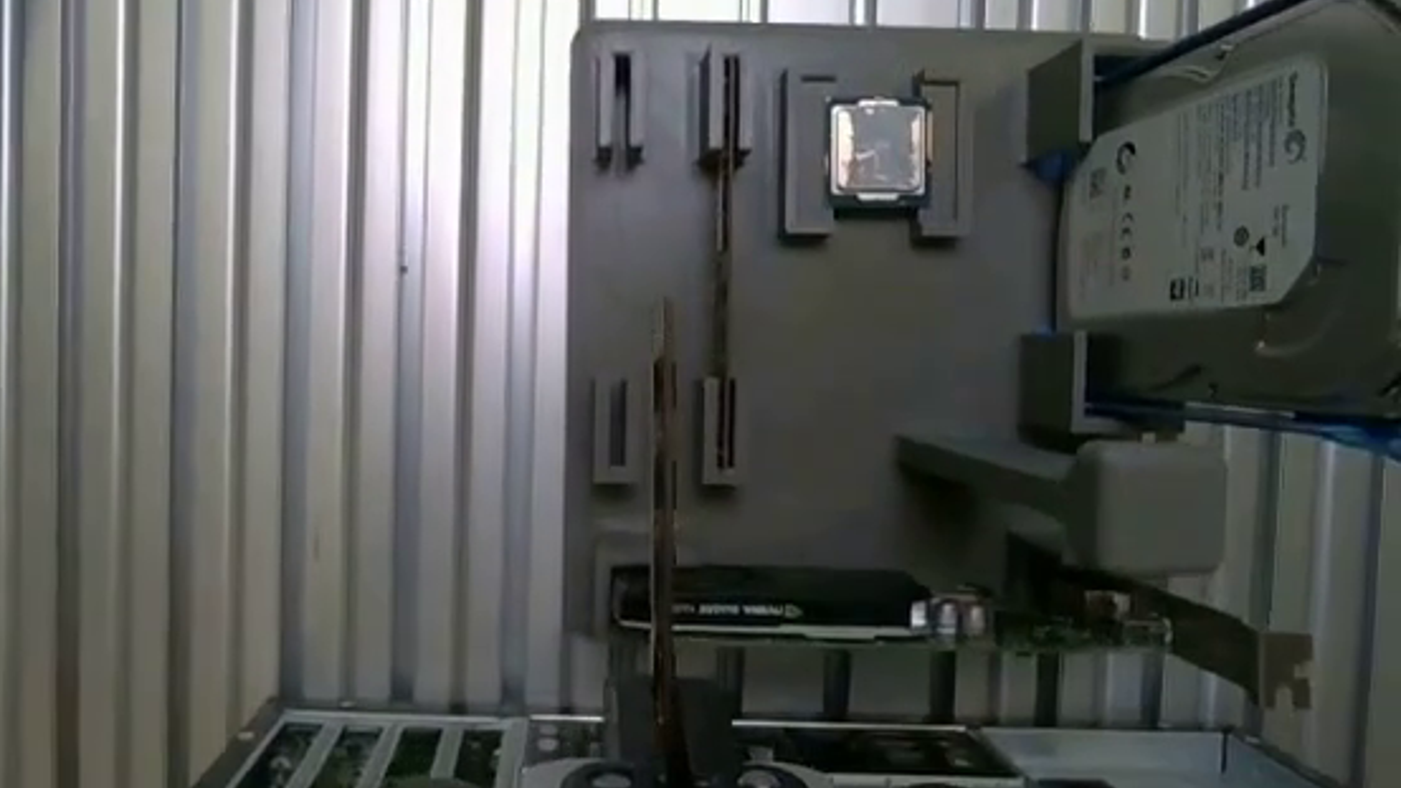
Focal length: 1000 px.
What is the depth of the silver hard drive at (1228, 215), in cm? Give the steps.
Real span ~ 9.7 cm
Opposite edges: (1228, 39), (1228, 401)
Span in the image = 401 - 39 = 362 px
Distance from the camera = focal length * real span / span in the image = 1000 * 9.7 / 362 = 26.8 cm
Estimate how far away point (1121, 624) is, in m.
0.285
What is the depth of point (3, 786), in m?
0.354
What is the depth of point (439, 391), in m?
0.353
